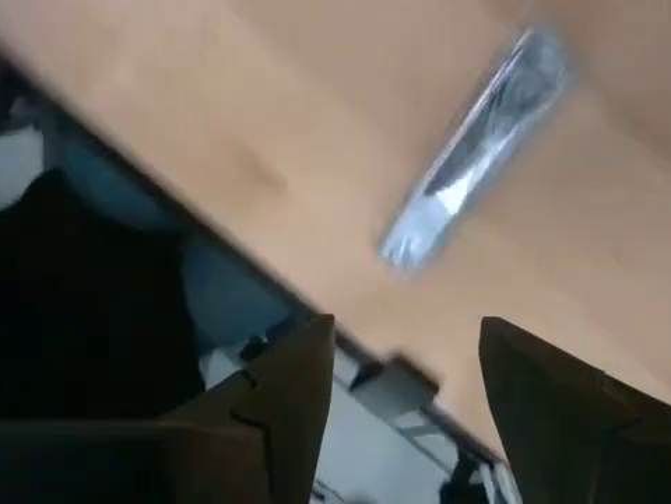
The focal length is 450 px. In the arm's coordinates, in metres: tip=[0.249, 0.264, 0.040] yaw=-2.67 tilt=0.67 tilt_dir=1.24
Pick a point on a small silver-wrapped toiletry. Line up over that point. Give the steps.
Small silver-wrapped toiletry: pixel (480, 144)
Where the gripper would land: (482, 222)
Error right in the image ≈ -0.005 m
Error up in the image ≈ 0.026 m
Image right, in the arm's axes = (cos(yaw), sin(yaw)) = (cos(-2.67), sin(-2.67)) = (-0.891, -0.454)
Image up, in the arm's axes = (-sin(yaw), cos(yaw)) = (0.454, -0.891)
Move = error right × image right + error up × image up = -0.005 × (-0.891, -0.454) + 0.026 × (0.454, -0.891) = (0.016, -0.021) m
Target = tip + move = (0.249, 0.264) + (0.016, -0.021) = (0.265, 0.243) m
Distance to move = √(0.016² + (-0.021)²) = 0.026 m
Lined up before the move (within 0.02 m)? 0.026 ≥ 0.02, so no
